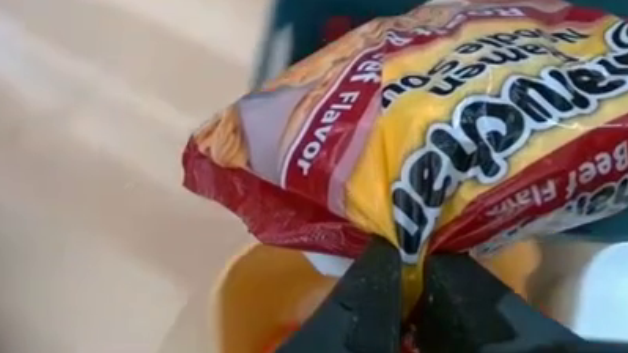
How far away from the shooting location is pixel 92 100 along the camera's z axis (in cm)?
35.4

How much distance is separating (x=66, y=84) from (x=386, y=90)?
12.16 inches

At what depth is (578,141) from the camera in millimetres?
102

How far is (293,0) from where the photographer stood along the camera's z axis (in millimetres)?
284

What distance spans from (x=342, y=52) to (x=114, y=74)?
0.27 meters

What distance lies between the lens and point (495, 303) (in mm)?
70

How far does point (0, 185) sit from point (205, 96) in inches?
5.63

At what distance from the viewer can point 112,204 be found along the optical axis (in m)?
0.33

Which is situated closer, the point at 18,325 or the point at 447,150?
the point at 447,150

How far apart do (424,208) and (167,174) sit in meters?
0.26

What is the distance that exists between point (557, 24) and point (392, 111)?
0.180 ft

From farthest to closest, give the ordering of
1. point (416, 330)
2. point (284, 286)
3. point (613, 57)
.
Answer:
point (284, 286) → point (613, 57) → point (416, 330)

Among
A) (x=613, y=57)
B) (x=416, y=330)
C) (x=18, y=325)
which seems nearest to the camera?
(x=416, y=330)

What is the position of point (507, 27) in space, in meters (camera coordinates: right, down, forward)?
(0.050, -0.038, 0.128)

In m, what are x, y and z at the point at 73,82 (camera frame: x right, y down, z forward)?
(-0.163, -0.064, 0.360)

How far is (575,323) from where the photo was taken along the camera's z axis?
0.21 metres

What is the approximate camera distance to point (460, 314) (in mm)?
68

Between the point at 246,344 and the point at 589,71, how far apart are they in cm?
19.1

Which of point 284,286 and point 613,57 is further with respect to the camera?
point 284,286

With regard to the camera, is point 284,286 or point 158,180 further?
point 158,180

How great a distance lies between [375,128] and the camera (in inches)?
4.31

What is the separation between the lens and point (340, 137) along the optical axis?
11.3 cm

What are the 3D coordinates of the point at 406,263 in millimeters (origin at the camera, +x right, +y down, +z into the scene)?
(17, 16, 91)
